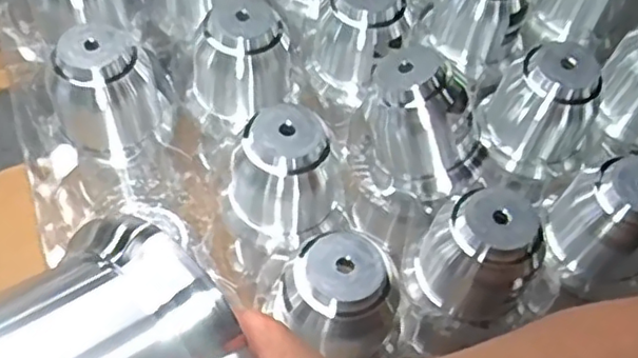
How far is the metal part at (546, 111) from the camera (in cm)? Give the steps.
Edge pixels: (588, 50), (500, 167)
Physical size ≈ 11.1 cm
Apparent size = sqrt((588 - 500)^2 + (167 - 50)^2) = 146 px
Focal length ≈ 670 px
Distance from the camera = focal length * physical size / apparent size = 670 * 11.1 / 146 = 50.9 cm
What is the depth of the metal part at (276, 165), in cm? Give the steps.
Edge pixels: (278, 104), (278, 242)
Physical size ≈ 9.6 cm
Apparent size = 242 - 104 = 138 px
Distance from the camera = focal length * physical size / apparent size = 670 * 9.6 / 138 = 46.6 cm
